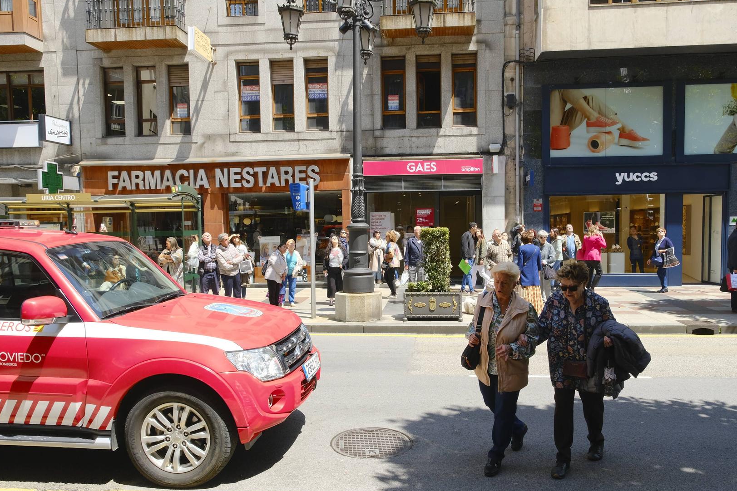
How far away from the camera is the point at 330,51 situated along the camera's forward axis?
61.4 ft

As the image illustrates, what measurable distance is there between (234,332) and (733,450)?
4306 millimetres

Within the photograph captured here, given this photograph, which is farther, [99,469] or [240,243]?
[240,243]

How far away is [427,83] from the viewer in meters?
18.9

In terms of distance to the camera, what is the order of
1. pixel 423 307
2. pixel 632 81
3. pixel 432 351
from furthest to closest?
pixel 632 81 > pixel 423 307 > pixel 432 351

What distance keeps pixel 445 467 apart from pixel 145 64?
58.8 feet

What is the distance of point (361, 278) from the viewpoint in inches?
481

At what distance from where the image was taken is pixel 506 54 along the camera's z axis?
1831 centimetres

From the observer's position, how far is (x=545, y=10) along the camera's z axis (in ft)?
54.8

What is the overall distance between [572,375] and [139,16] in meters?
18.6

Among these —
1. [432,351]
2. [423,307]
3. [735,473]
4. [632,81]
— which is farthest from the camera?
[632,81]

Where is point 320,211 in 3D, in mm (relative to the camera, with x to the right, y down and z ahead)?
(-1476, -1043, 19295)

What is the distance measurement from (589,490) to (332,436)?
2288 millimetres

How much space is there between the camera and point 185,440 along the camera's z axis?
455 cm

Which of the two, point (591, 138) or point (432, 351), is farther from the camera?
point (591, 138)

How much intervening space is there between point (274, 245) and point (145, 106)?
596 cm

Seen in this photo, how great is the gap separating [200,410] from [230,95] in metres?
16.0

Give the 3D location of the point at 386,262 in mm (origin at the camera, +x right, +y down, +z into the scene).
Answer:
(467, 439, 16146)

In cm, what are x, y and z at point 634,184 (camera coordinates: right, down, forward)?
(775, -177, 1796)

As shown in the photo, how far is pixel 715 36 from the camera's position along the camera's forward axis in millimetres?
16388

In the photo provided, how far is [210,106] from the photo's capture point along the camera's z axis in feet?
62.7

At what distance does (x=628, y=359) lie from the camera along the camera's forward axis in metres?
4.37
